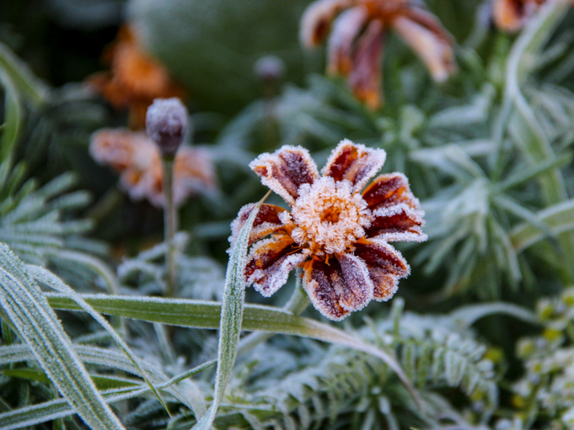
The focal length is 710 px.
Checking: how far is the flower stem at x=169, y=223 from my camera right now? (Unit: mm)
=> The camera is 170 mm from the flower stem at x=169, y=223.
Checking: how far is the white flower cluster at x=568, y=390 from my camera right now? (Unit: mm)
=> The camera is 166 mm from the white flower cluster at x=568, y=390.
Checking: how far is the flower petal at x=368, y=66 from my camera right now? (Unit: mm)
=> The camera is 212 mm from the flower petal at x=368, y=66.
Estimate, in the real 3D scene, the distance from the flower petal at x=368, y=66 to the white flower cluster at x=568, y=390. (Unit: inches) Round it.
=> Around 4 in.
